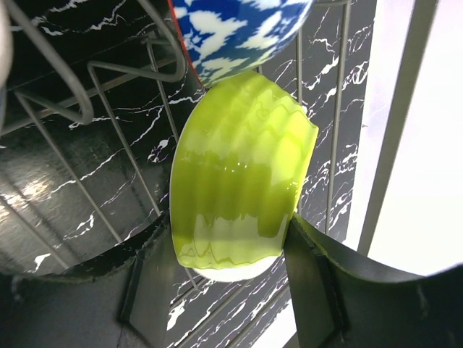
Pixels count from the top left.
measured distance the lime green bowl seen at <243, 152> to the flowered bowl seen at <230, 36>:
4.4 cm.
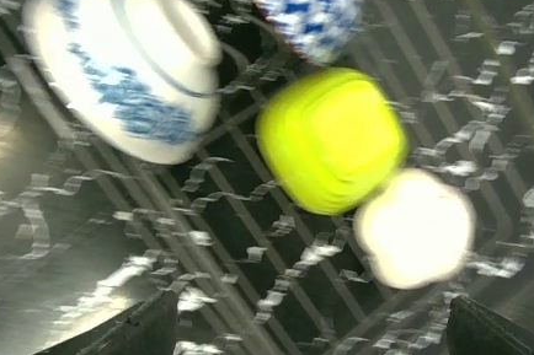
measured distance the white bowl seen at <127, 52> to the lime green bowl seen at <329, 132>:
13.7 cm.
